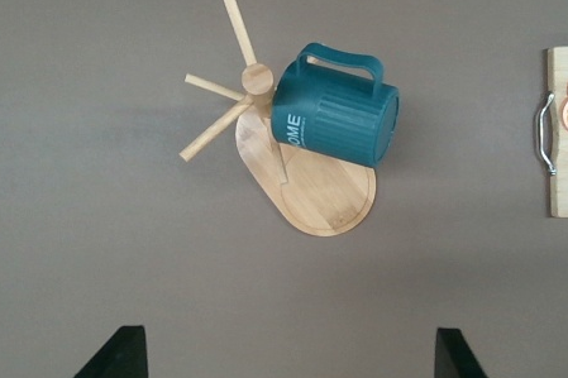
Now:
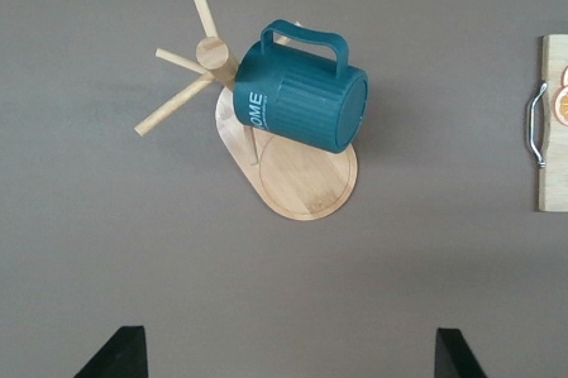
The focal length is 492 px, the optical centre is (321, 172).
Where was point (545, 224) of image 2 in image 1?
[558, 229]
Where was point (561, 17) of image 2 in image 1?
[563, 30]
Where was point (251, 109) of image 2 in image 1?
[289, 130]
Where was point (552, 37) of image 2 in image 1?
[556, 49]
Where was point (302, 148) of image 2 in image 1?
[322, 165]
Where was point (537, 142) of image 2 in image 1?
[546, 150]
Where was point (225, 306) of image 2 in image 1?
[251, 325]
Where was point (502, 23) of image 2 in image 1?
[508, 37]
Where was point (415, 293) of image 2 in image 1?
[437, 303]
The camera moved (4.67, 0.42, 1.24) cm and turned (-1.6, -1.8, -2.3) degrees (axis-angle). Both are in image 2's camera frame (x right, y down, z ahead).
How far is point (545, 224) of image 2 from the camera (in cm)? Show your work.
In image 1: (558, 229)
Lens distortion: small
With the camera's turn undone = (558, 229) rotated by (1.6, 1.8, 2.3) degrees = (574, 226)
Parallax in x = 574 - 545 = 29 px
Pixels from centre = 574 - 321 = 253 px
Depth = (focal length * move right - pixels from centre * move ahead) / parallax = (492 * 4.67 - 253 * 1.24) / 29 = (2297.64 - 313.72) / 29 = 1983.92 / 29 = 68.4 cm
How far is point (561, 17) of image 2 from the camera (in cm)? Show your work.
In image 1: (563, 30)
Lens distortion: small
With the camera's turn undone = (563, 30) rotated by (1.6, 1.8, 2.3) degrees = (591, 23)
Parallax in x = 591 - 561 = 30 px
Pixels from centre = 591 - 321 = 270 px
Depth = (focal length * move right - pixels from centre * move ahead) / parallax = (492 * 4.67 - 270 * 1.24) / 30 = (2297.64 - 334.8) / 30 = 1962.84 / 30 = 65.4 cm
